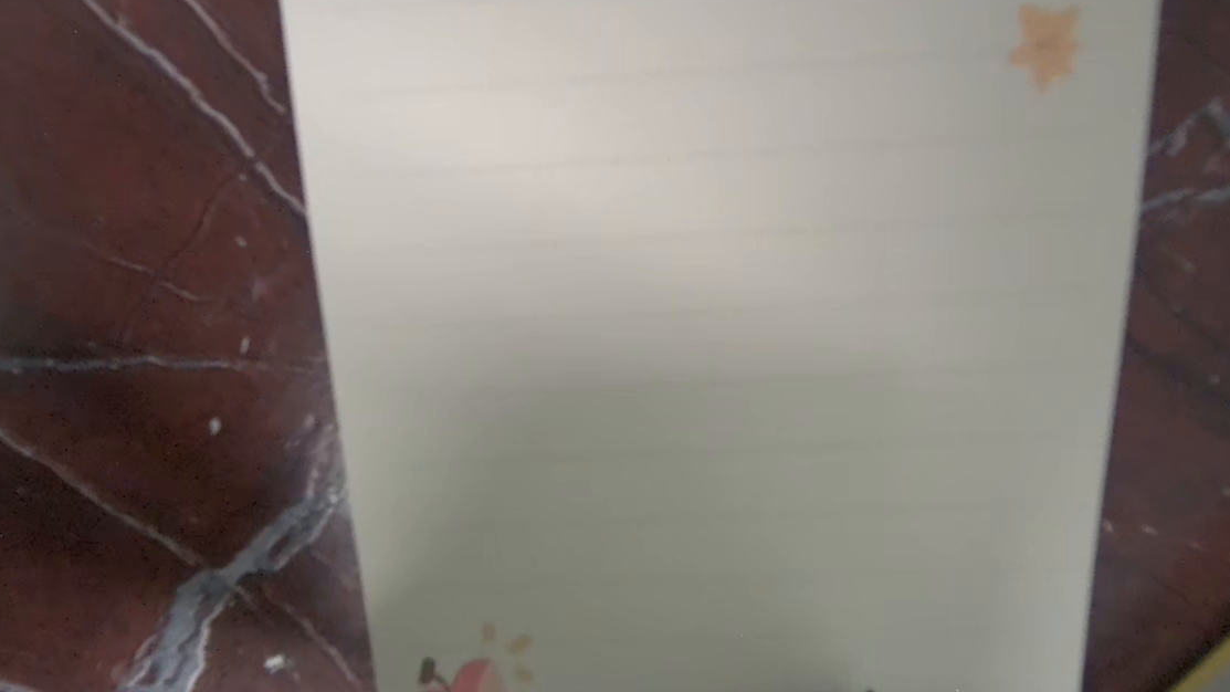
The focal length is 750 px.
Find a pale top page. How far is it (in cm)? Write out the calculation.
Location: (723, 178)
Edges: (335, 387), (1122, 320)
Apparent span = sqrt((1122 - 335)**2 + (387 - 320)**2) = 790 px
True span ~ 9.3 cm
Distance = focal length * true span / apparent span = 750 * 9.3 / 790 = 8.8 cm
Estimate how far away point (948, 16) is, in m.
0.079
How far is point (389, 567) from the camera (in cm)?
9.5
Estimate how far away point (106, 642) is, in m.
0.115
